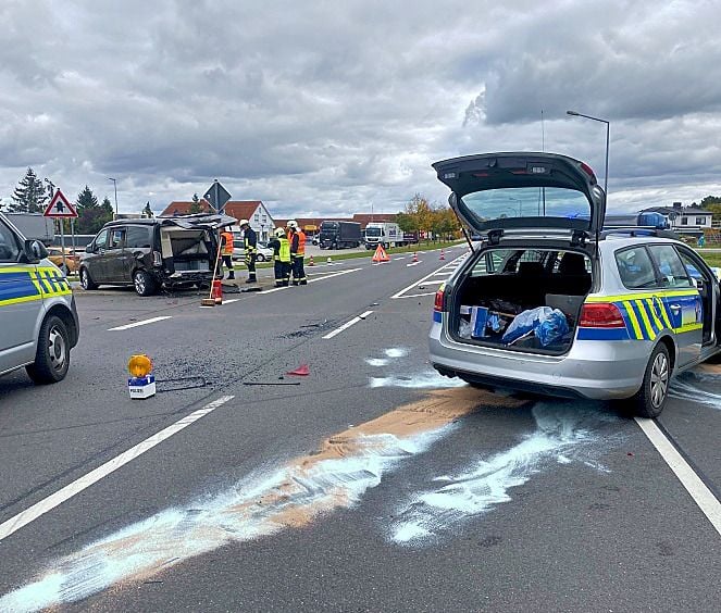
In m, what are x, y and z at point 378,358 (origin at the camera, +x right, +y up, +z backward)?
(0.24, -0.66, -8.65)

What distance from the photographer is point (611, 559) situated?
3.36 m

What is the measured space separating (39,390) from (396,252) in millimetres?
50373

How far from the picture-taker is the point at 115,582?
318 cm

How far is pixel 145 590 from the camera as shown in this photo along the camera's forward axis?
310cm

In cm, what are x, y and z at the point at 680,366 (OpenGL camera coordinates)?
(287, -54, -608)

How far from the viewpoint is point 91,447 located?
517 cm

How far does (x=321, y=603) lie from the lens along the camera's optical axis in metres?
2.98

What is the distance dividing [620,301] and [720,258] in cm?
3089

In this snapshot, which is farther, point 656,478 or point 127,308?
point 127,308

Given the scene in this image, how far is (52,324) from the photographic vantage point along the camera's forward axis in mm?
7375

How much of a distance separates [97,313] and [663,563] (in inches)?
505

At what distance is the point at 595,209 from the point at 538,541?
2880 millimetres

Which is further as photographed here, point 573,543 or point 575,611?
point 573,543

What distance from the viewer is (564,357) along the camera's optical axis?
5.26m

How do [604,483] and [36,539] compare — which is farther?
[604,483]

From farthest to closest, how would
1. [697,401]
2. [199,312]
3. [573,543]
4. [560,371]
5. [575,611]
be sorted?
[199,312]
[697,401]
[560,371]
[573,543]
[575,611]

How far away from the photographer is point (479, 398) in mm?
6422

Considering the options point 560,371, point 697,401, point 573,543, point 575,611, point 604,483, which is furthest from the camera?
point 697,401

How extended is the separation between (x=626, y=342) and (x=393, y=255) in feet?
140

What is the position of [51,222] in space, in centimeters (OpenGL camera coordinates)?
(-1418, 387, -3111)

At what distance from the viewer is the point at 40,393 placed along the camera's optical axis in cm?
693

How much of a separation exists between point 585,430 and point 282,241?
14.8 meters
